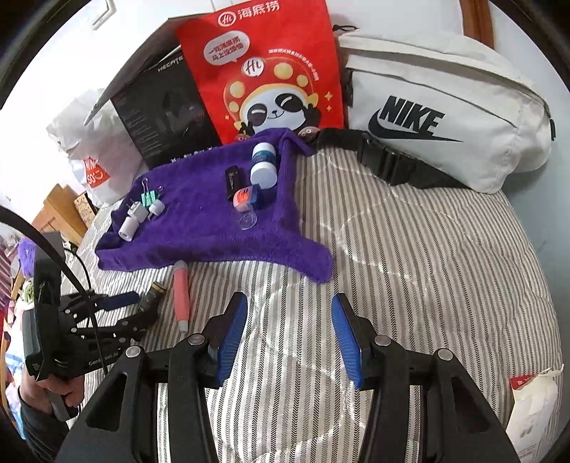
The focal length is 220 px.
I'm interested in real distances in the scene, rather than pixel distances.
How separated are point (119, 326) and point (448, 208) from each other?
1.283 ft

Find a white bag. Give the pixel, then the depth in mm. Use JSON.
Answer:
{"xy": [445, 118], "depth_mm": 184}

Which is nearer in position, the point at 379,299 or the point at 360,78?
the point at 379,299

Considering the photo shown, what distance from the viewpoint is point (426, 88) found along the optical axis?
0.180m

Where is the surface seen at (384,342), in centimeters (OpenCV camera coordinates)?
(3.7, 3.9, 7.3)

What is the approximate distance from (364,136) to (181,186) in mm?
318

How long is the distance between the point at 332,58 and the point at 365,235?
264 mm

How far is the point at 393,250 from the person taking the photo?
20.3cm

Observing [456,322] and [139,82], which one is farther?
[139,82]

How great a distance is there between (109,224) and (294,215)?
1.487ft

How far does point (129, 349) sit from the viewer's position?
62 mm

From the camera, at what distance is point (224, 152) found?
34.4 centimetres

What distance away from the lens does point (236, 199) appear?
0.871ft

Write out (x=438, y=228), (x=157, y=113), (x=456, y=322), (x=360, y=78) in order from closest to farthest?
(x=456, y=322), (x=438, y=228), (x=360, y=78), (x=157, y=113)

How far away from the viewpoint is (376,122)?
0.272m

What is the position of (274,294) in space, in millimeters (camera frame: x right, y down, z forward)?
(-14, 49, 203)

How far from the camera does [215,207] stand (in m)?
0.294

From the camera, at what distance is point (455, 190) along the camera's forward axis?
230 millimetres

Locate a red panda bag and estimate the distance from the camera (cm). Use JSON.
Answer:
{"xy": [263, 71], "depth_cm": 25.7}
